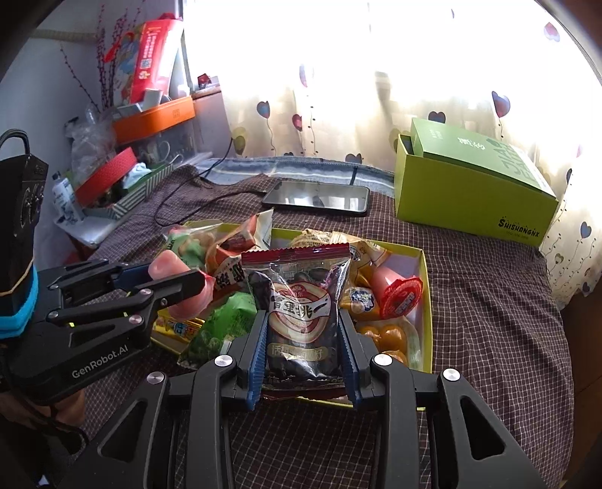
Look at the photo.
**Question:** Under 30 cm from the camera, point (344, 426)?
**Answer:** yes

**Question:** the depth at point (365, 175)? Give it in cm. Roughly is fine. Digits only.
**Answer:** 40

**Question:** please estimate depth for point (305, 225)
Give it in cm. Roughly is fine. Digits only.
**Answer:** 30

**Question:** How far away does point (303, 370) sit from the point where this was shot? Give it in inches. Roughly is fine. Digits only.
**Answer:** 4

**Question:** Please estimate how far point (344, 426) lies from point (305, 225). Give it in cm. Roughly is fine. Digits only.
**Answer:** 24

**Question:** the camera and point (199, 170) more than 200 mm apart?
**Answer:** yes

